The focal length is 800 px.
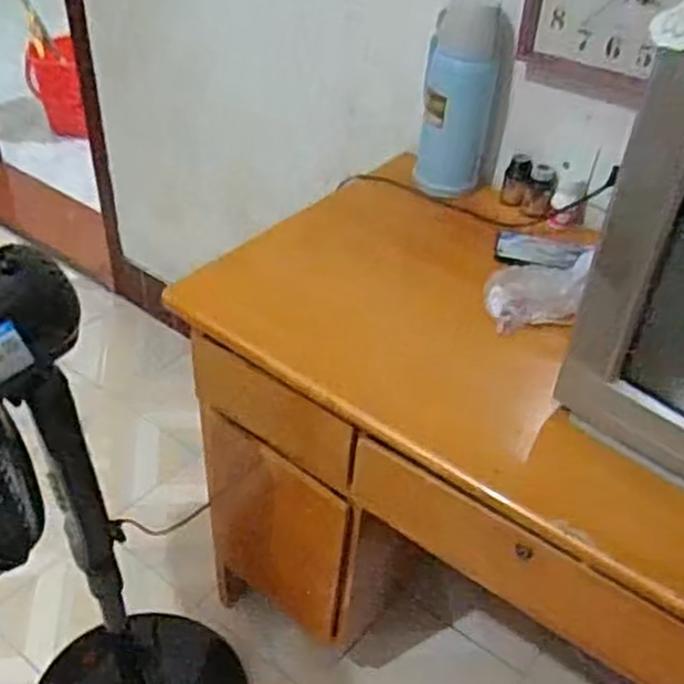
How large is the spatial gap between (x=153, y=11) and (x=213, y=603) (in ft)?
4.259

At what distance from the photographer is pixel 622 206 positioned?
0.826 metres

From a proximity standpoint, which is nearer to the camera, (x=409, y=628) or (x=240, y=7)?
(x=409, y=628)

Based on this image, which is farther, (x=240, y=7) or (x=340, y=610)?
(x=240, y=7)

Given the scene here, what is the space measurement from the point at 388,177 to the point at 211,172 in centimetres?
64.9

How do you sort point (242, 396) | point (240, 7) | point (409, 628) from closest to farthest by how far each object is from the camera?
1. point (242, 396)
2. point (409, 628)
3. point (240, 7)

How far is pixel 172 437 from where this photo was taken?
1.905m

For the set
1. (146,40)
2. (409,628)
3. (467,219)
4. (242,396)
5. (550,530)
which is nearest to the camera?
(550,530)

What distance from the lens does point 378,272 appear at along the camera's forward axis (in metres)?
1.487

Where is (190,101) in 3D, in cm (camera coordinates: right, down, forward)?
(-35.2, -54.7, 195.8)

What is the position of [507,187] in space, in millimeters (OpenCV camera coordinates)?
(275, -251, 1392)

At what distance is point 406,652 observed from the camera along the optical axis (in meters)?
1.546

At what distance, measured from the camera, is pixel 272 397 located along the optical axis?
1216mm

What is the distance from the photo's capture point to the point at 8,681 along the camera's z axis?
55.88 inches

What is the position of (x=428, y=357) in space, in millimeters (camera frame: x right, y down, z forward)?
(156, 32, 1473)

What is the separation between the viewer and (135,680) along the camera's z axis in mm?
1471

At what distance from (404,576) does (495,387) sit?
1.495ft

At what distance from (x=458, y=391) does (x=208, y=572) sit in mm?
620

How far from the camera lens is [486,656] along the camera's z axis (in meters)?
1.504

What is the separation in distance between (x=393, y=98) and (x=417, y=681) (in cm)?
109.7

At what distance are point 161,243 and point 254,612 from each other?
3.386ft

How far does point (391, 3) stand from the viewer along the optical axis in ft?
4.879
